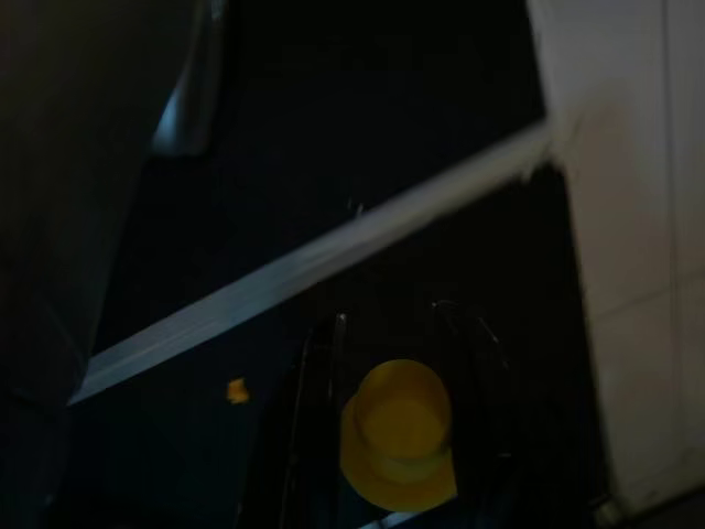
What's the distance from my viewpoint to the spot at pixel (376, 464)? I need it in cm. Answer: Approximately 8.3 cm.
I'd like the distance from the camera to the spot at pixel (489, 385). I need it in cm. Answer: It's about 7.4 cm away.
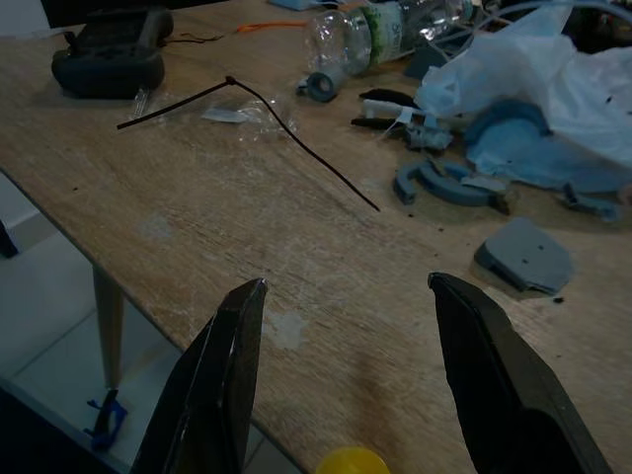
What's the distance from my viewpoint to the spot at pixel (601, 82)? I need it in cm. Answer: Approximately 28.4 cm.
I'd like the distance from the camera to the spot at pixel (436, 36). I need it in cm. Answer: It's about 45.1 cm away.
